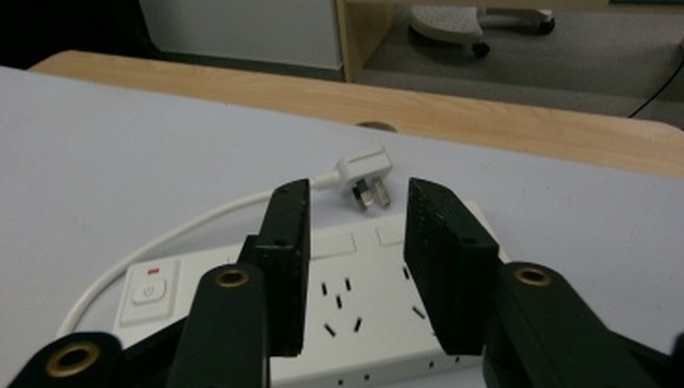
What's the camera depth reading for the plug located at (365, 169)?
Answer: That's 26.5 centimeters.
what depth is pixel (326, 137) at
Answer: It's roughly 34.5 centimeters from the lens.
Checking: how far is pixel (158, 163) from my camera right now?
Answer: Roughly 34.4 centimeters.
distance from camera to pixel (559, 198)?
Answer: It's roughly 27.2 centimeters from the lens.
How distant is pixel (158, 163) from pixel (533, 121)?
Answer: Around 33.6 centimeters, point to point.
